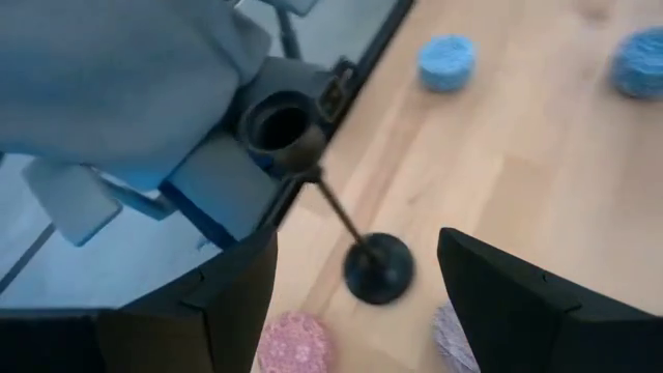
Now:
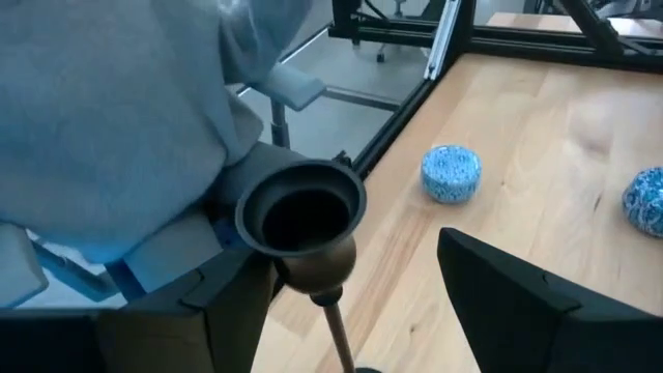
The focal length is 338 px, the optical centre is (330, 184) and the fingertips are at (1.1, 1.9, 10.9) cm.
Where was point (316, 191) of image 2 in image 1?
[291, 108]
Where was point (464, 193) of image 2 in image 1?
[458, 80]
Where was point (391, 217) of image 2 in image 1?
[392, 112]
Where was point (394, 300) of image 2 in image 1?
[396, 183]
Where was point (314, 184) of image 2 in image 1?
[289, 104]
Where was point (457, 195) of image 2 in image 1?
[451, 82]
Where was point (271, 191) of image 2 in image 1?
[262, 112]
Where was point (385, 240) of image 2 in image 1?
[388, 134]
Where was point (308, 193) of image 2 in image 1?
[287, 110]
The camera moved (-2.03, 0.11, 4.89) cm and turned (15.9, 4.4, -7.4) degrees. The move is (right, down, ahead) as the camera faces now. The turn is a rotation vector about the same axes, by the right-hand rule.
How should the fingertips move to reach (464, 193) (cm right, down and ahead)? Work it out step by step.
Same point in image 1: (458, 80)
Lens distortion: small
Without the rotation = (458, 80) rotated by (-15.9, -4.4, 7.4) degrees = (430, 192)
Disparity in x = 430 − 464 = -34 px
Pixels from centre = 430 − 330 = 100 px
Depth = (focal length × move right − pixels from centre × move ahead) / disparity = (338 × (-2.03) − 100 × 4.89) / (-34) = (-686.14 − 489) / (-34) = -1175.14 / (-34) = 34.6 cm
Right of the camera = (x − centre x) × depth / focal length = (464 − 330) × 34.6 / 338 = 13.7 cm
Down from the camera = (y − centre y) × depth / focal length = (193 − 184) × 34.6 / 338 = 0.9 cm
From the fingertips = (right, down, depth) − fingertips = (13.7, 0.9, 34.6) − (1.1, 1.9, 10.9) = (12.6, -1.0, 23.7) cm
Is that point where the fingertips would close? no
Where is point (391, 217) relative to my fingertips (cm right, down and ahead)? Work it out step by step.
Same point in image 1: (392, 112)
Lens distortion: small
Without the rotation = (392, 112) rotated by (-15.9, -4.4, 7.4) degrees = (367, 214)
Disparity in x = 367 − 391 = -24 px
Pixels from centre = 367 − 330 = 37 px
Depth = (focal length × move right − pixels from centre × move ahead) / disparity = (338 × (-2.03) − 37 × 4.89) / (-24) = (-686.14 − 180.93) / (-24) = -867.07 / (-24) = 36.1 cm
Right of the camera = (x − centre x) × depth / focal length = (391 − 330) × 36.1 / 338 = 6.5 cm
Down from the camera = (y − centre y) × depth / focal length = (217 − 184) × 36.1 / 338 = 3.5 cm
From the fingertips = (right, down, depth) − fingertips = (6.5, 3.5, 36.1) − (1.1, 1.9, 10.9) = (5.4, 1.6, 25.2) cm
Is that point where the fingertips would close? no
